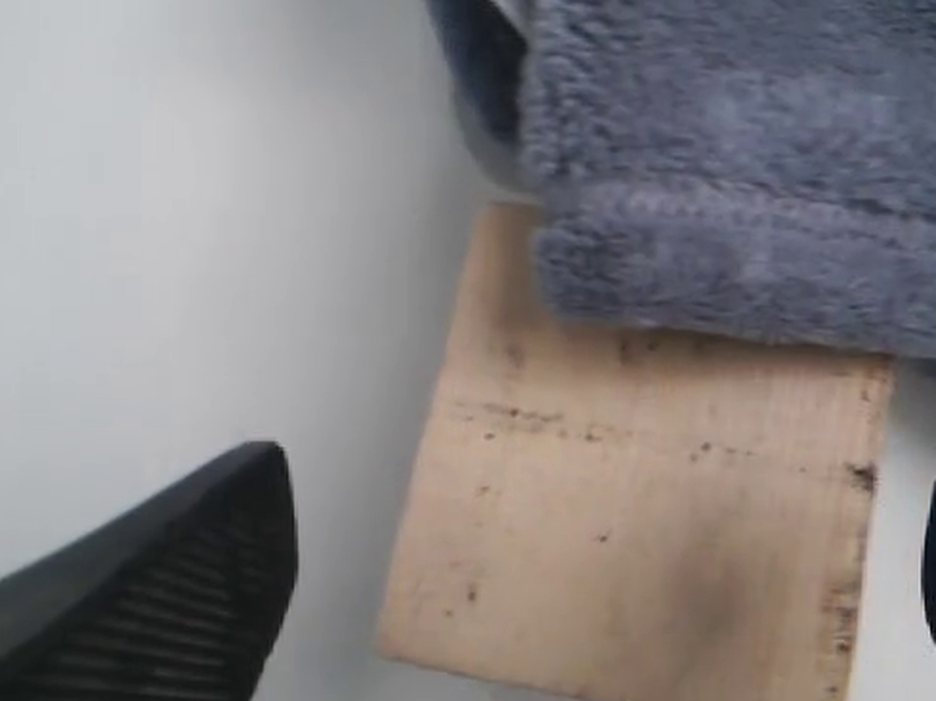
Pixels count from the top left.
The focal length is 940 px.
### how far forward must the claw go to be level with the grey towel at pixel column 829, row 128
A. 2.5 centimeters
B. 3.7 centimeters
B. 3.7 centimeters

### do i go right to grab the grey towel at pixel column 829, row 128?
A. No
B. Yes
B. Yes

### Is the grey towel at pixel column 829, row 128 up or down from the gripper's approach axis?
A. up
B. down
A. up

